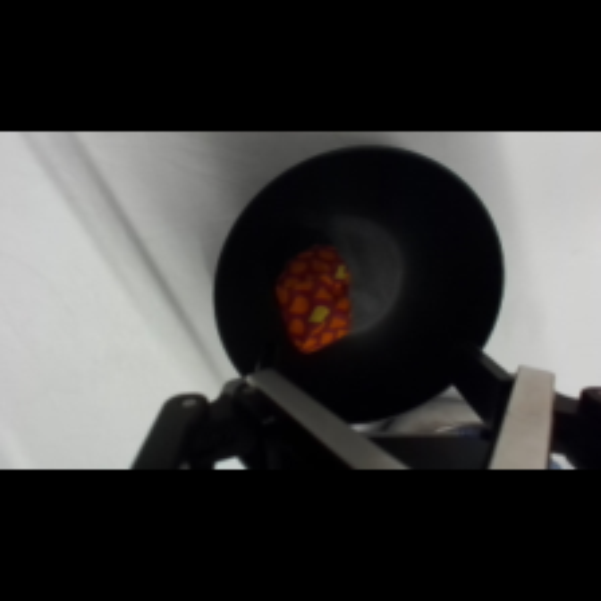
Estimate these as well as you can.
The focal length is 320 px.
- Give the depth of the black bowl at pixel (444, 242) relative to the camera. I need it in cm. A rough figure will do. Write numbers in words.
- twenty-two centimetres
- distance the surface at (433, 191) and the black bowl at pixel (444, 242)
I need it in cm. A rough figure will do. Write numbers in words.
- four centimetres
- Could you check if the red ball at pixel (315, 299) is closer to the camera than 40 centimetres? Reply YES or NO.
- YES
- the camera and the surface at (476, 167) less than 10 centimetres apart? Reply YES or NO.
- NO
